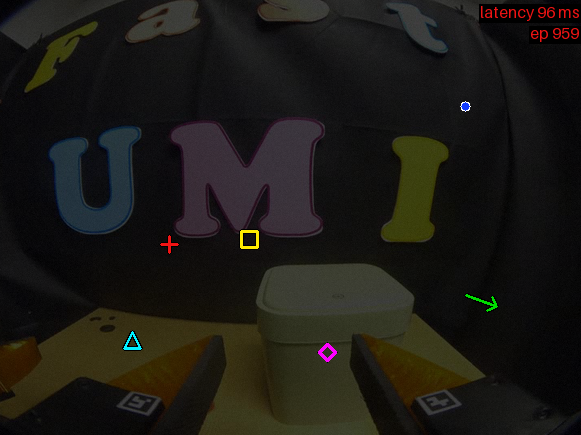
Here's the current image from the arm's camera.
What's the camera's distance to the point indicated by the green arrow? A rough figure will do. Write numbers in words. Fifty-six centimetres.
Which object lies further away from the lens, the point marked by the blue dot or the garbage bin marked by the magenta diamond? The point marked by the blue dot.
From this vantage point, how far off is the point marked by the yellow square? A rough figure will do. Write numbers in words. Sixty centimetres.
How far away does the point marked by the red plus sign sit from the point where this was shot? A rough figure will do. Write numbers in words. Sixty centimetres.
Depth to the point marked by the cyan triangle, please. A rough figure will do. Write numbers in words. Fifty-six centimetres.
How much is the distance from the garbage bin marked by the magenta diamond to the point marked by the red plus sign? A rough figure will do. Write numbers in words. Fifty centimetres.
